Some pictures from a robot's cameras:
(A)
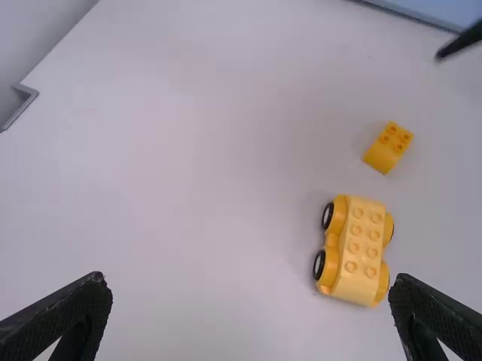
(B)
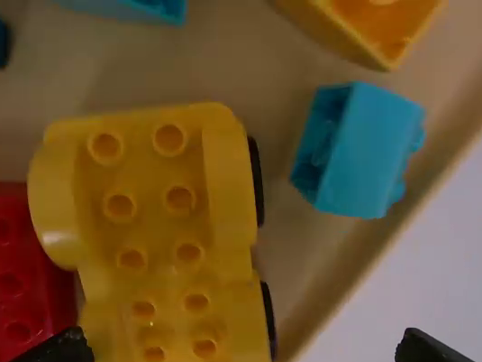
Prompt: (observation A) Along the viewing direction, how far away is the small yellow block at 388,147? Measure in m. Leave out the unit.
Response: 0.310

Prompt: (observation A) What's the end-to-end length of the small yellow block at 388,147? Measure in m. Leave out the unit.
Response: 0.054

